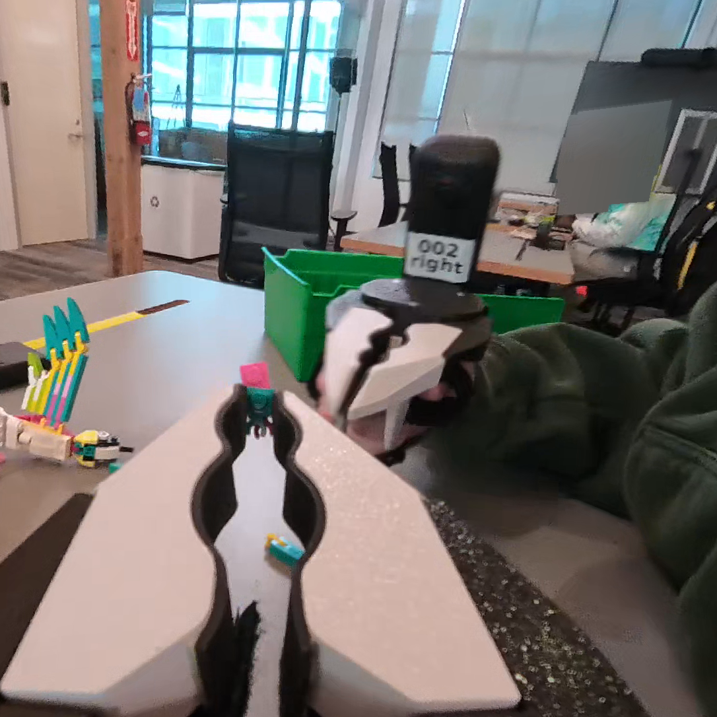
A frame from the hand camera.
1. Is the surface at (684, 264) farther from the camera than the green bin @ (299, 307)? (yes/no)
Yes.
2. dist the green bin @ (299, 307) to the surface at (713, 643) (inches)? Just the number.
15.8
3. Quick one: depth of the surface at (642, 387) (inches)? Just the number.
16.1
4. Relative to the camera, is the surface at (560, 401) nearer than the surface at (59, 14)? (yes/no)
Yes.
5. Is the surface at (713, 643) further back in the scene than the surface at (84, 62)? (yes/no)
No.
6. What's the distance from my viewpoint to the surface at (425, 673) (inches)? Just the number.
2.5
7. The surface at (59, 14) and the surface at (560, 401): distance (inches)? Just the number.
218.4
